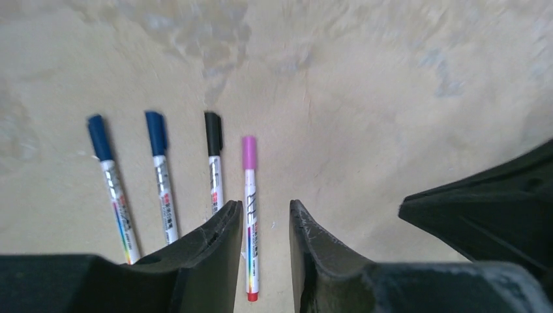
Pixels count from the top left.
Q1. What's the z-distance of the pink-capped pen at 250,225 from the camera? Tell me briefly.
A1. Depth: 25.4 cm.

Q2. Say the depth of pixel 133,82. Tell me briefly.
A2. Depth: 25.8 cm.

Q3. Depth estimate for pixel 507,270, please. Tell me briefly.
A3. Looks like 3.3 cm.

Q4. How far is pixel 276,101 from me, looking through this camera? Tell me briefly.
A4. Estimated at 27.3 cm.

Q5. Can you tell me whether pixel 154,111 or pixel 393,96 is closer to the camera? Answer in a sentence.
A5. Pixel 154,111 is closer to the camera.

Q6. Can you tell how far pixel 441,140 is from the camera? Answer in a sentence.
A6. The camera is 29.1 cm from pixel 441,140.

